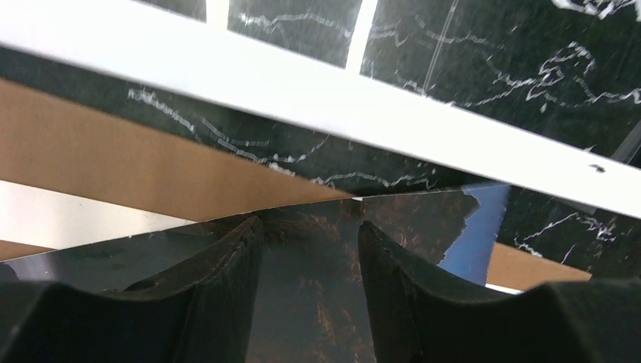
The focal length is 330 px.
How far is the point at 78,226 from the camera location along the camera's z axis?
133mm

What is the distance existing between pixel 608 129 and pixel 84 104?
0.256m

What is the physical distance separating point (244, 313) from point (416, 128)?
9.3 centimetres

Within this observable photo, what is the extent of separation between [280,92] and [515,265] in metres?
0.175

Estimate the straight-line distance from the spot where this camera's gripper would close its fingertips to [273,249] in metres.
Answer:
0.022

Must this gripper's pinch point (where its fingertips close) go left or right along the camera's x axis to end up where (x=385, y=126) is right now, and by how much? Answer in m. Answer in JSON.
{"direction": "right", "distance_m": 0.029}

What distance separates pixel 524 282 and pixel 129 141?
229 mm

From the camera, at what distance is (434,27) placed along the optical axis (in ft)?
0.464

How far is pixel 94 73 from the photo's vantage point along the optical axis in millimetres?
120

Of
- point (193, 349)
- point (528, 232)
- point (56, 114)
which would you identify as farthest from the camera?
point (528, 232)

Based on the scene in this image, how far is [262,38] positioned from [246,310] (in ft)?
0.336

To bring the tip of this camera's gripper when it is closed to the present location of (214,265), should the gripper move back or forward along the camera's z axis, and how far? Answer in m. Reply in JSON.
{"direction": "back", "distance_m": 0.060}

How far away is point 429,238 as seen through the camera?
0.562 feet

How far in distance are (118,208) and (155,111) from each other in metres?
0.044

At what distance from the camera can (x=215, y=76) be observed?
0.106 metres

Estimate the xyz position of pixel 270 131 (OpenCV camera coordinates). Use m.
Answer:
(-0.019, -0.023, 0.140)

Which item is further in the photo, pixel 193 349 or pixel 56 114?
pixel 56 114

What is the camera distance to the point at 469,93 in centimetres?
15.5

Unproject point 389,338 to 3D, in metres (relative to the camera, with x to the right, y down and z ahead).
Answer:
(0.020, 0.041, 0.087)

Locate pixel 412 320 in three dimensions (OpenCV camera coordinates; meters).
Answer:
(0.020, 0.028, 0.068)

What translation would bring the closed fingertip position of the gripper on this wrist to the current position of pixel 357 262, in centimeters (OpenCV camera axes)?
(2.4, 2.2, 1.8)

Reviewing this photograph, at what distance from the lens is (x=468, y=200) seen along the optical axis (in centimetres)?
16.9

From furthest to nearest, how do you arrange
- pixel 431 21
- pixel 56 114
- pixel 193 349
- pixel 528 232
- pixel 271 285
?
pixel 528 232, pixel 271 285, pixel 431 21, pixel 56 114, pixel 193 349

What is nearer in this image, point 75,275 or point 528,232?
point 75,275

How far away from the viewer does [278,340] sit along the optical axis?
0.172m

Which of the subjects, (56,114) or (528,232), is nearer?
(56,114)

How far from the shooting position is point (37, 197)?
12.6cm
